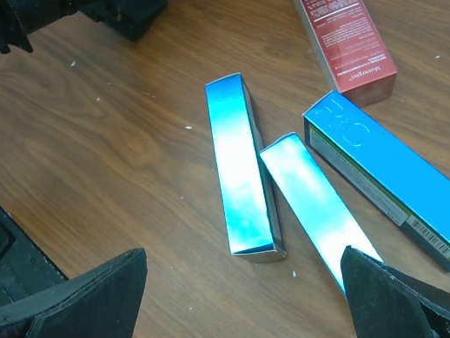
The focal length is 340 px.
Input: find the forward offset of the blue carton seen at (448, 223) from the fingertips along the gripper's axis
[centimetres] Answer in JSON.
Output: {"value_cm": 8.0}
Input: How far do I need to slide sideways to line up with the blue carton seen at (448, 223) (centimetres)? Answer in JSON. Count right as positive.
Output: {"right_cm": 15.8}
